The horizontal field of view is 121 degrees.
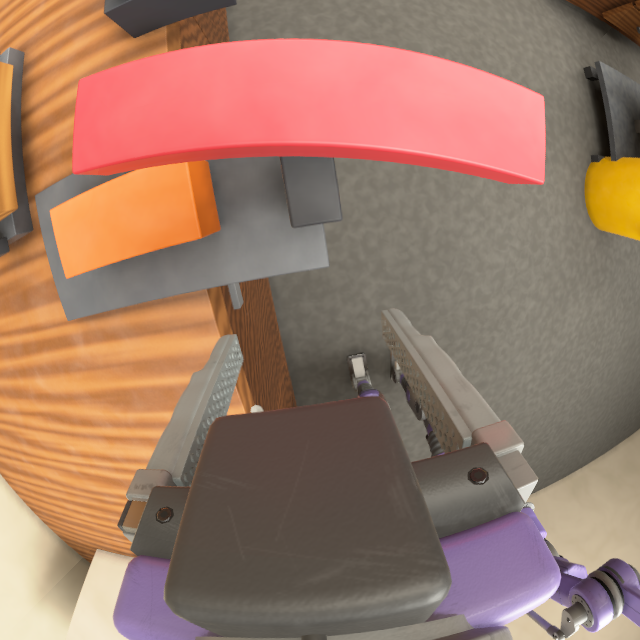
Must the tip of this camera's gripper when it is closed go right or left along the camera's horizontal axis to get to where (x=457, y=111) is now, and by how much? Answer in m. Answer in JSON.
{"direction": "right", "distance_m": 0.060}

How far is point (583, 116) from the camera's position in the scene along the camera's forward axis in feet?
3.036

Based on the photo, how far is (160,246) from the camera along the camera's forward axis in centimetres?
19.7

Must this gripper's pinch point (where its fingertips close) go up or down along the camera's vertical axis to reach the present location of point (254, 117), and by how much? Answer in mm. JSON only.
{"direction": "up", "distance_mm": 82}

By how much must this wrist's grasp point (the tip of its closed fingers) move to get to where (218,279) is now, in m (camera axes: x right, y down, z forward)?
(-0.091, -0.047, 0.109)

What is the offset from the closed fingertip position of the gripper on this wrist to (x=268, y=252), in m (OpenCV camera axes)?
(-0.042, -0.070, 0.103)

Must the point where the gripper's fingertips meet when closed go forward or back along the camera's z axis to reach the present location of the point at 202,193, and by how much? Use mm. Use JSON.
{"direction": "forward", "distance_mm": 37}

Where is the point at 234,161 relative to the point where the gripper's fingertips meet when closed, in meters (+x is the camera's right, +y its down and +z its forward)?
(-0.070, -0.149, 0.069)

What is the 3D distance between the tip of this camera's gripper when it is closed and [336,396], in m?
1.323

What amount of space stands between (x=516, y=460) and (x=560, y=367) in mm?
2099

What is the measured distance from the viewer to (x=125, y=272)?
266 millimetres

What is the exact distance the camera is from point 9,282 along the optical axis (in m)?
0.274

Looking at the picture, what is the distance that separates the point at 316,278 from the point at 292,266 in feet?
3.086

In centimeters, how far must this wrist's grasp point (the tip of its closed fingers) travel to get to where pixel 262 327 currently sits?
74.1

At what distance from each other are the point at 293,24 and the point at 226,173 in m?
1.175

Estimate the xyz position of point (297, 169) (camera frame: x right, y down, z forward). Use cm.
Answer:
(-1.2, -8.3, 15.3)

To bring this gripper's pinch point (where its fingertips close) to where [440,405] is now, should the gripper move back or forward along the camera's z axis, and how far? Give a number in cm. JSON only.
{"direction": "back", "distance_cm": 7.8}

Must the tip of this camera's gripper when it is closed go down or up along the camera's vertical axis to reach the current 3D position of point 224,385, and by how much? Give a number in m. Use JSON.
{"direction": "down", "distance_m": 0.021}

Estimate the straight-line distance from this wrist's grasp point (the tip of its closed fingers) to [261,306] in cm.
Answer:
78.1

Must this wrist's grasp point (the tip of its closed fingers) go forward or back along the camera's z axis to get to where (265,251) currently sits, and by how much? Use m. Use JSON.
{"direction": "forward", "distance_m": 0.102}
